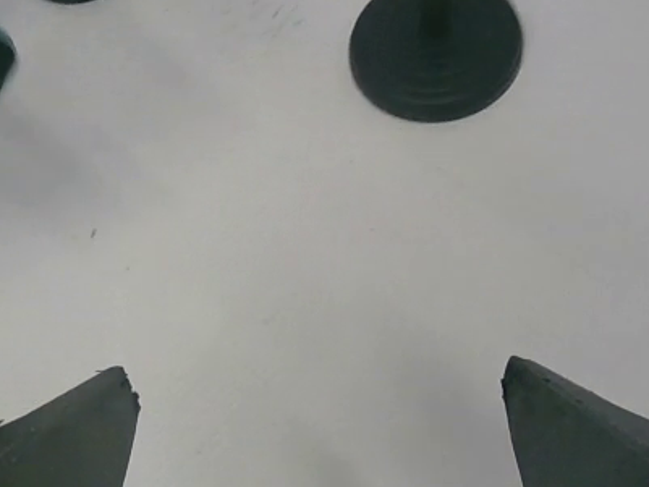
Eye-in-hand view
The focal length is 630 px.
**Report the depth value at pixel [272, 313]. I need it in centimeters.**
36.9 cm

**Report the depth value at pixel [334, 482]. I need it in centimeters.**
32.1 cm

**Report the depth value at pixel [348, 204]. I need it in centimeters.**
39.3 cm

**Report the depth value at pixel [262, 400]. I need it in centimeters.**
34.6 cm

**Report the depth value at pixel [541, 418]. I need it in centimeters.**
12.4 cm

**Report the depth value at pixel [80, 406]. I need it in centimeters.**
11.5 cm

